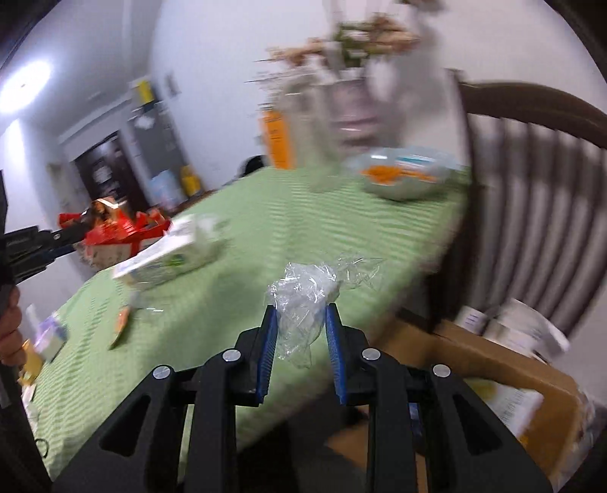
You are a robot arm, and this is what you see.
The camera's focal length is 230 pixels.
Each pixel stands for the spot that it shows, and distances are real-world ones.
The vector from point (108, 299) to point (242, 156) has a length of 1205 millimeters.
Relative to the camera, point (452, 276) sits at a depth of 516 millimeters.
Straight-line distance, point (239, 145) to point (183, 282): 1198 millimeters.
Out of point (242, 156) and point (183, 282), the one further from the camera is point (242, 156).
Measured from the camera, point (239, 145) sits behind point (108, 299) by 901 millimeters.
